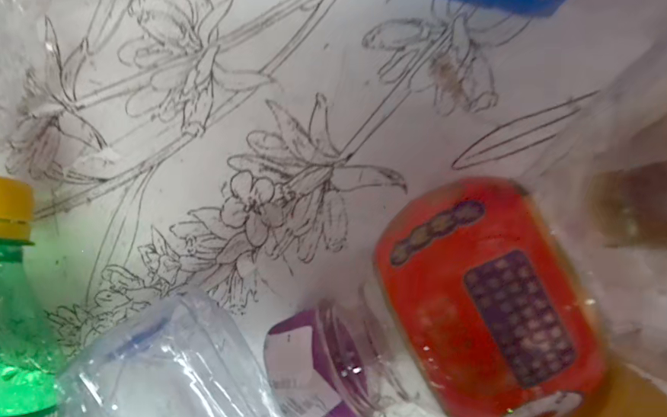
d(the point at (274, 86), the point at (496, 273)) (centimeters) = 8.9
straight-line distance the point at (592, 306) to the point at (532, 356) (centimeters) = 1.5
the point at (274, 86) depth estimate (centimeters) = 16.7
the point at (394, 155) depth (centimeters) = 16.6
